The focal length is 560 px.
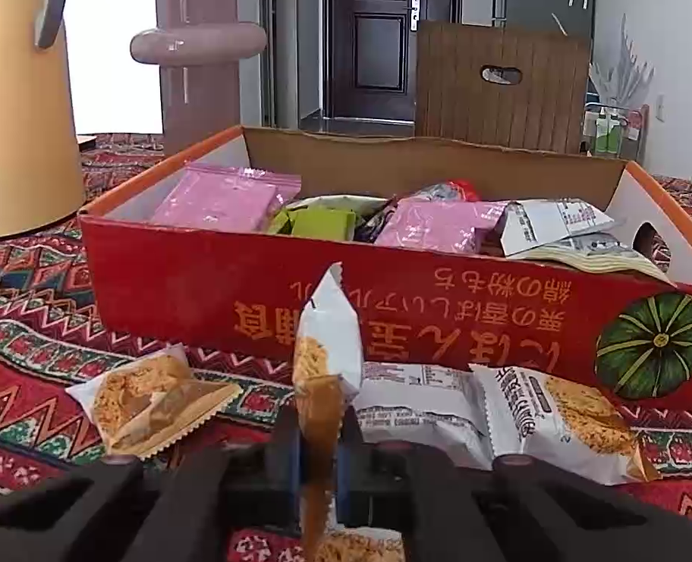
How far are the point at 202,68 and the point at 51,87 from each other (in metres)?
0.180

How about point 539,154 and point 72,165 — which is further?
point 72,165

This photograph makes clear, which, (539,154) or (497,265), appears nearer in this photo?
(497,265)

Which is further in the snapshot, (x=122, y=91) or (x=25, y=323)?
(x=122, y=91)

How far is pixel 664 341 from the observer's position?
0.224 m

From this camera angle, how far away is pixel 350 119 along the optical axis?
4.712 m

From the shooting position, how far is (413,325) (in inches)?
9.75

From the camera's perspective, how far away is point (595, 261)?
0.745 ft

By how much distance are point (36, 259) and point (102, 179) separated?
0.219 meters

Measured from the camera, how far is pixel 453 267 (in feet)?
0.754

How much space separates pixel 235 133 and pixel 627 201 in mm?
315

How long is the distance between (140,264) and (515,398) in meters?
0.184

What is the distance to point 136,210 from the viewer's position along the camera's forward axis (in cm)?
30.9

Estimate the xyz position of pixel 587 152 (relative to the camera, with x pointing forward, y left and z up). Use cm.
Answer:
(191.0, -89.3, 47.0)

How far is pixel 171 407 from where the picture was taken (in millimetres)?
211

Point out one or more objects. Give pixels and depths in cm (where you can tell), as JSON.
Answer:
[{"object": "rice-cracker packet", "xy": [325, 368]}, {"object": "cracker packet", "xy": [150, 407], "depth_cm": 20.6}, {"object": "red cardboard box", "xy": [466, 315], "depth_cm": 24.0}]

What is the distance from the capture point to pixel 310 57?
4264 mm

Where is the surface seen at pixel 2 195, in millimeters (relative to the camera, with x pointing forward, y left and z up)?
(404, 284, 72)
